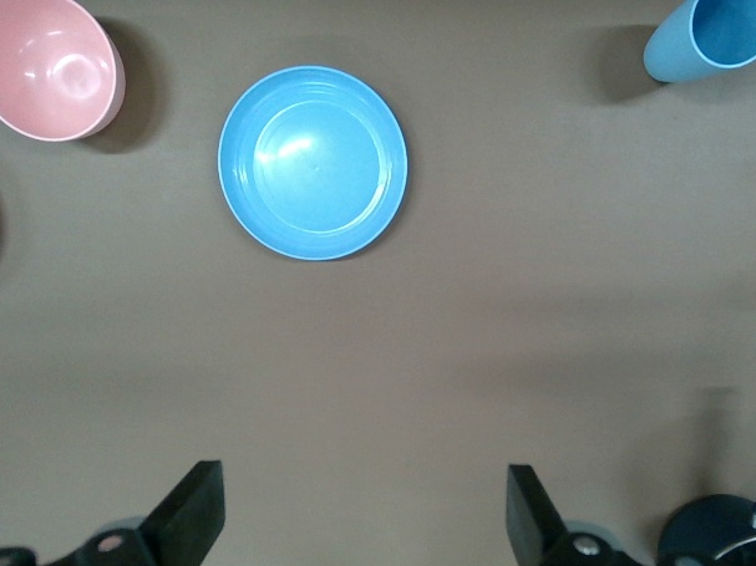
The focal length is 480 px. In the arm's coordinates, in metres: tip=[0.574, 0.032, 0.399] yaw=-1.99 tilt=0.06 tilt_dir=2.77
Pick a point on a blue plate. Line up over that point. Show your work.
Blue plate: pixel (311, 146)
Where the gripper would land: (387, 293)
Error right in the image ≈ -0.079 m
Error up in the image ≈ 0.162 m
Image right, in the arm's axes = (cos(yaw), sin(yaw)) = (cos(-1.99), sin(-1.99)) = (-0.407, -0.913)
Image up, in the arm's axes = (-sin(yaw), cos(yaw)) = (0.913, -0.407)
Move = error right × image right + error up × image up = -0.079 × (-0.407, -0.913) + 0.162 × (0.913, -0.407) = (0.180, 0.006) m
Goal = tip + move = (0.574, 0.032) + (0.180, 0.006) = (0.754, 0.038) m
Length of the move = √(0.180² + 0.006²) = 0.180 m
Already lined up (within 0.02 m)? 0.180 ≥ 0.02, so no
